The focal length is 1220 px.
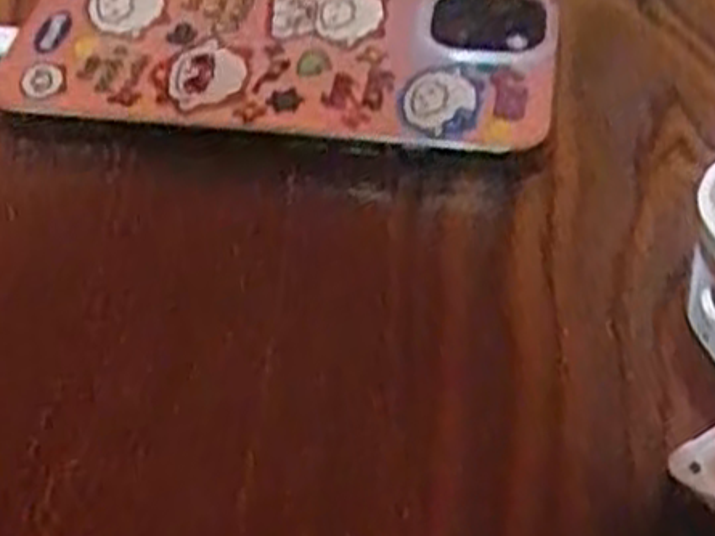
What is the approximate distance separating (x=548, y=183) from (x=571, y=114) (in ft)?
0.077

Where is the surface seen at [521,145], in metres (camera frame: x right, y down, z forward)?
(0.038, -0.029, 0.288)

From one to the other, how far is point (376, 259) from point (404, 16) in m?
0.077

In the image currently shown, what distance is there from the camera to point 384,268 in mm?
271

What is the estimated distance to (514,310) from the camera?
0.269m

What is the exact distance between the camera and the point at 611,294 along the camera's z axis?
273mm

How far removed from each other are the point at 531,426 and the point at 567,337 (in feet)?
0.079

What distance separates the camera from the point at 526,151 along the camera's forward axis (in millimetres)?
289

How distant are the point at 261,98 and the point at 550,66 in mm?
75

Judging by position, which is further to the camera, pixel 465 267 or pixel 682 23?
pixel 682 23

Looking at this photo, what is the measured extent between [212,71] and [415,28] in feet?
0.176

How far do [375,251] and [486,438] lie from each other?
52 mm

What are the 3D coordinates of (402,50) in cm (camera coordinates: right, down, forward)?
(1.1, -5.4, 30.3)

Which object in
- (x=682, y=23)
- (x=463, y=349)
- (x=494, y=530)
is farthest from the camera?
(x=682, y=23)

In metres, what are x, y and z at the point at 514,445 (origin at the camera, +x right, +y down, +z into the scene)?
(0.031, 0.035, 0.245)

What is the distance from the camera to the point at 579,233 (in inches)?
11.16

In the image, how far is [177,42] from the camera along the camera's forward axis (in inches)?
11.84

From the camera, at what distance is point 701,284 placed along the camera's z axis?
0.212m

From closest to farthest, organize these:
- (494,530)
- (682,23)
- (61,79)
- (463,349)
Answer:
(494,530) < (463,349) < (61,79) < (682,23)

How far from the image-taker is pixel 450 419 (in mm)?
249

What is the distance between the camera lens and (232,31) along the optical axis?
1.017ft

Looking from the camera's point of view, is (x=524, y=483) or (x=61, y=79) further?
(x=61, y=79)

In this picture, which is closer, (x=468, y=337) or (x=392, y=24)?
(x=468, y=337)
